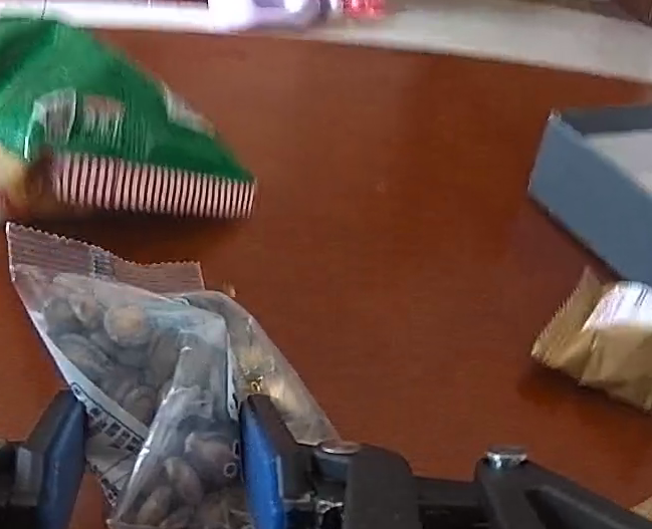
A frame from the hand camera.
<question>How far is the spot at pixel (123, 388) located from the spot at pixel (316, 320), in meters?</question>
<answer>I'd say 0.12 meters.</answer>
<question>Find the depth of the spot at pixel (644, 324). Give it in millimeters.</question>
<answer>About 238 millimeters.</answer>
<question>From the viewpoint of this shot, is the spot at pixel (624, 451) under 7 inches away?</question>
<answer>nope</answer>
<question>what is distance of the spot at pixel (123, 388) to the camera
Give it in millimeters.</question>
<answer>The camera is 141 millimeters from the spot at pixel (123, 388).</answer>
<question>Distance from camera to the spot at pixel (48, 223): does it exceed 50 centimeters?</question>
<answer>nope</answer>
